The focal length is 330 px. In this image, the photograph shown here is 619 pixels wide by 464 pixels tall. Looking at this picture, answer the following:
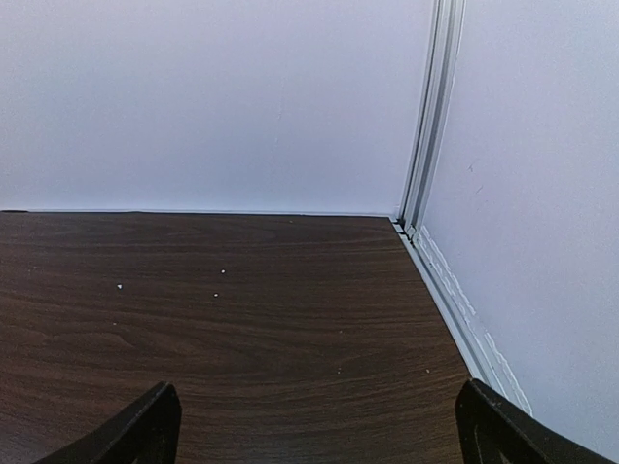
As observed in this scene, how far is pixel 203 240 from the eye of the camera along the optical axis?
389 mm

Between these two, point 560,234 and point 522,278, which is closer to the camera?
point 560,234

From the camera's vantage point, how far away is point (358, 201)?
1.599 feet

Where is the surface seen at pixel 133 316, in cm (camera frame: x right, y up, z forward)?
(-16.4, -7.9, 27.2)

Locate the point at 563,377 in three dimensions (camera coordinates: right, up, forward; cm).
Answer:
(20.4, -11.9, 19.3)

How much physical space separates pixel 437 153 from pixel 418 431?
0.358m

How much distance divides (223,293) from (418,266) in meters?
0.225

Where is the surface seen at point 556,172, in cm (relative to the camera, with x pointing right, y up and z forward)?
(20.6, 4.9, 22.0)

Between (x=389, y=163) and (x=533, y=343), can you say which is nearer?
(x=533, y=343)

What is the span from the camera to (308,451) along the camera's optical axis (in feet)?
0.607

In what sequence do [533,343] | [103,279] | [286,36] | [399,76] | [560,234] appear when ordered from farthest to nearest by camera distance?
[399,76], [286,36], [103,279], [533,343], [560,234]

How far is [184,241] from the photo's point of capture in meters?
0.383

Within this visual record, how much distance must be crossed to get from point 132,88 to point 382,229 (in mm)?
397

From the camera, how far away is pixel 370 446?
0.190m

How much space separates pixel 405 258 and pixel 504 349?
163mm

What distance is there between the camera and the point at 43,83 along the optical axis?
0.345 meters

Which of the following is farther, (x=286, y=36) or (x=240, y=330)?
(x=286, y=36)

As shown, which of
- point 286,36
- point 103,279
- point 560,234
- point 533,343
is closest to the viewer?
point 560,234

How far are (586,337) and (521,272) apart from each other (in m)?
0.096

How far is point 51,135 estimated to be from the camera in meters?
0.385

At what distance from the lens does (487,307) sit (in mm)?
314

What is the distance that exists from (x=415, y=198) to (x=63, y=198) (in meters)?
0.557

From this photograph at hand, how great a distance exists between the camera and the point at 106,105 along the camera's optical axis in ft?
1.245
